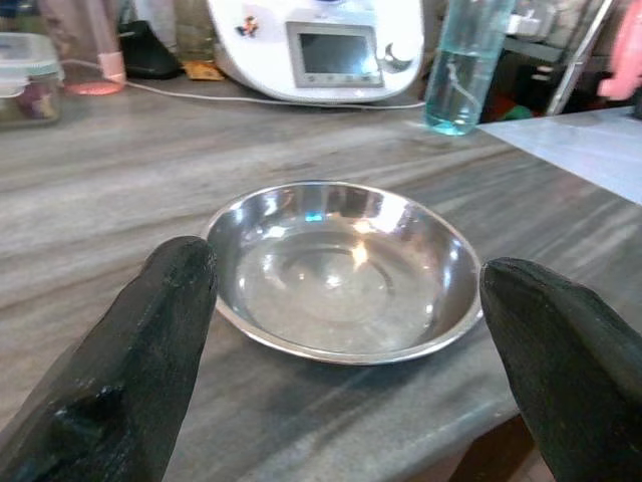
**distance from camera to pixel <452, 318>?**
around 212 millimetres

**Along the viewing direction, how far away is pixel <73, 122>?**
around 414 millimetres

**How far would I have to move to get from pixel <73, 122> to pixel <374, 168> in a straight line?**
around 310 millimetres

**please estimate depth for pixel <620, 370>**
around 60 millimetres

**What's the front-to-back distance from pixel <499, 325> to pixel <374, 168>, relative to the camera?**
around 309 millimetres

**camera to pixel <179, 404> distance pls**
around 77 millimetres

